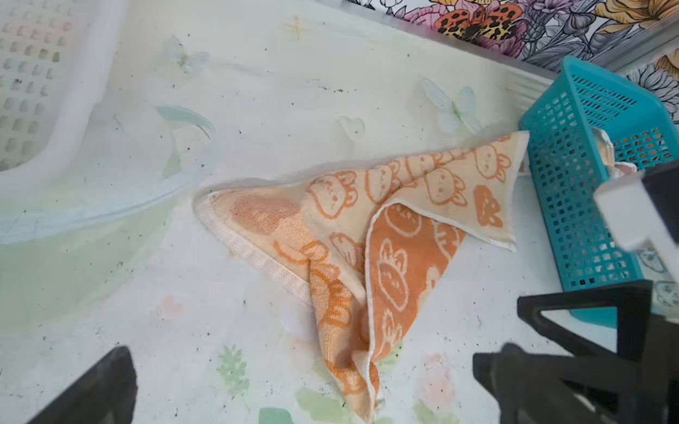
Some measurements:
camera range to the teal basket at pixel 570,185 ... 19.5 in
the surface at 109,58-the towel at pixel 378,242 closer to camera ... the surface at 109,58
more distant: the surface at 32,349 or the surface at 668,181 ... the surface at 32,349
